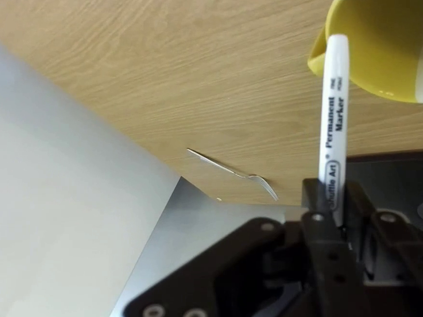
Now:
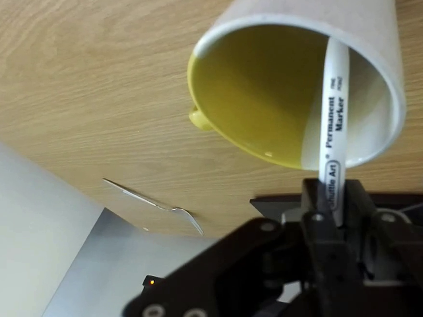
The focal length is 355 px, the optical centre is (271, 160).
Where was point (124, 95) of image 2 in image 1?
[221, 63]
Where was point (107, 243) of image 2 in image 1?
[181, 214]
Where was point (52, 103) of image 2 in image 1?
[153, 75]
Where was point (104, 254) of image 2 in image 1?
[179, 224]
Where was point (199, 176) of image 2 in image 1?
[280, 141]
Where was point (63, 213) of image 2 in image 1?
[145, 185]
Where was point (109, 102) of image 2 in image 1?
[206, 70]
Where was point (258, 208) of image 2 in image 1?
hidden
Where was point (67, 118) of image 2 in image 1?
[164, 90]
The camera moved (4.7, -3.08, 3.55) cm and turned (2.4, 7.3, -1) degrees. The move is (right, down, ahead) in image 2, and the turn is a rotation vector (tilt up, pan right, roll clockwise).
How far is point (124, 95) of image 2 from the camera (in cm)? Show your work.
In image 1: (221, 63)
Lens distortion: small
Without the rotation = (221, 63) rotated by (-2.4, -7.3, 1) degrees = (176, 75)
Shift in x = 176 - 124 = 52 px
Pixels from centre = 176 - 271 = -95 px
Depth = (focal length * move right - pixels from centre * move ahead) / shift = (355 * 4.7 - (-95) * 3.55) / 52 = (1668.5 - (-337.25)) / 52 = 2005.75 / 52 = 38.6 cm
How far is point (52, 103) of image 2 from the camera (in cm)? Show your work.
In image 1: (153, 75)
Lens distortion: small
Without the rotation = (153, 75) rotated by (-2.4, -7.3, 1) degrees = (103, 84)
Shift in x = 103 - 52 = 51 px
Pixels from centre = 103 - 271 = -168 px
Depth = (focal length * move right - pixels from centre * move ahead) / shift = (355 * 4.7 - (-168) * 3.55) / 51 = (1668.5 - (-596.4)) / 51 = 2264.9 / 51 = 44.4 cm
